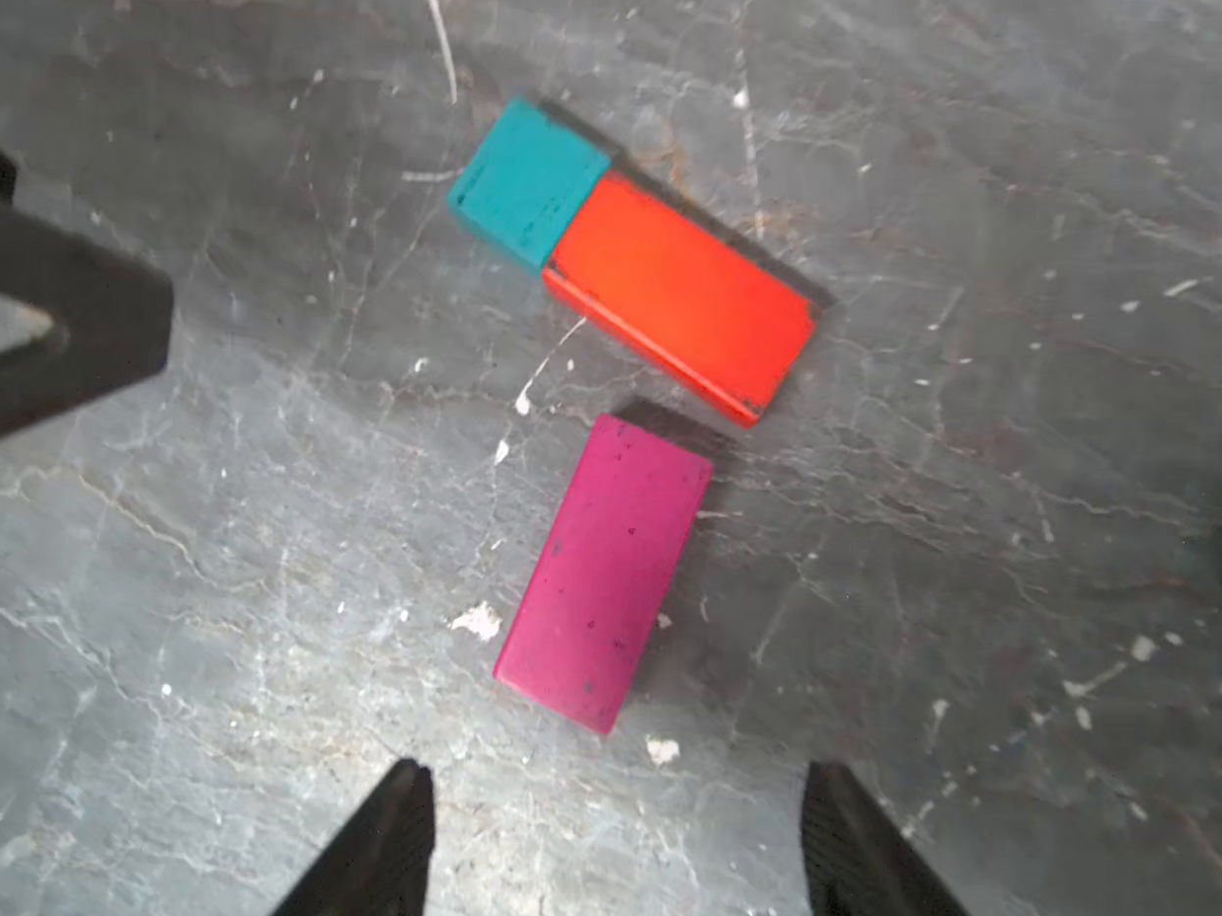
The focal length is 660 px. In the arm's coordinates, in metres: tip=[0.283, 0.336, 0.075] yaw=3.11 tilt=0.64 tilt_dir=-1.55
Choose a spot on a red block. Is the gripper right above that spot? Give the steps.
Red block: at (683, 298)
Spot straight below the gripper: (642, 688)
Gap right in the image ≈ 0.010 m
Gap up in the image ≈ 0.083 m
Image right, in the arm's axes = (cos(yaw), sin(yaw)) = (cos(3.11), sin(3.11)) = (-1.000, 0.032)
Image up, in the arm's axes = (-sin(yaw), cos(yaw)) = (-0.032, -1.000)
Move = gap right × image right + gap up × image up = 0.010 × (-1.000, 0.032) + 0.083 × (-0.032, -1.000) = (-0.013, -0.083) m
Goal = tip + move = (0.283, 0.336) + (-0.013, -0.083) = (0.270, 0.253) m
Distance to move = √((-0.013)² + (-0.083)²) = 0.084 m
Lined up (within 0.02 m)? 0.084 ≥ 0.02, so no
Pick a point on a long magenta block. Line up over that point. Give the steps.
Long magenta block: at (603, 572)
Spot straight below the gripper: (642, 688)
Gap right in the image ≈ -0.008 m
Gap up in the image ≈ 0.026 m
Image right, in the arm's axes = (cos(yaw), sin(yaw)) = (cos(3.11), sin(3.11)) = (-1.000, 0.032)
Image up, in the arm's axes = (-sin(yaw), cos(yaw)) = (-0.032, -1.000)
Move = gap right × image right + gap up × image up = -0.008 × (-1.000, 0.032) + 0.026 × (-0.032, -1.000) = (0.007, -0.026) m
Goal = tip + move = (0.283, 0.336) + (0.007, -0.026) = (0.290, 0.310) m
Distance to move = √(0.007² + (-0.026)²) = 0.027 m
Lined up before moving (within 0.02 m)? 0.027 ≥ 0.02, so no
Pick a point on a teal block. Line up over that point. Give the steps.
Teal block: at (531, 180)
Spot straight below the gripper: (642, 688)
Gap right in the image ≈ -0.026 m
Gap up in the image ≈ 0.111 m
Image right, in the arm's axes = (cos(yaw), sin(yaw)) = (cos(3.11), sin(3.11)) = (-1.000, 0.032)
Image up, in the arm's axes = (-sin(yaw), cos(yaw)) = (-0.032, -1.000)
Move = gap right × image right + gap up × image up = -0.026 × (-1.000, 0.032) + 0.111 × (-0.032, -1.000) = (0.022, -0.112) m
Goal = tip + move = (0.283, 0.336) + (0.022, -0.112) = (0.305, 0.224) m
Distance to move = √(0.022² + (-0.112)²) = 0.114 m
Lined up before moving (within 0.02 m)? 0.114 ≥ 0.02, so no
